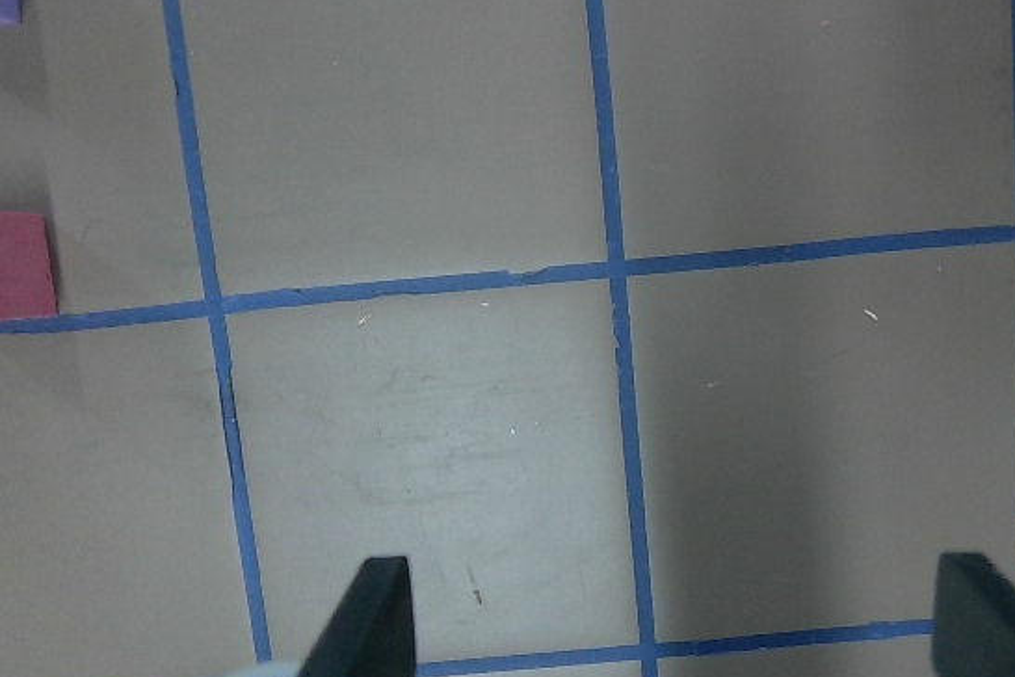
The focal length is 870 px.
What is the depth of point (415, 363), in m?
0.520
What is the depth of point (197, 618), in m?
0.542
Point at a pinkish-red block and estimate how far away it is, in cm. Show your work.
Location: (26, 278)
Endpoints: (28, 214), (28, 317)
Apparent size = 317 − 214 = 103 px
True size ≈ 5.9 cm
Distance from the camera = focal length × true size ÷ apparent size = 870 × 5.9 ÷ 103 = 49.8 cm
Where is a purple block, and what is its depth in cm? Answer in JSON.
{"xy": [10, 0], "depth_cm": 48.5}
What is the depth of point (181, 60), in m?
0.497
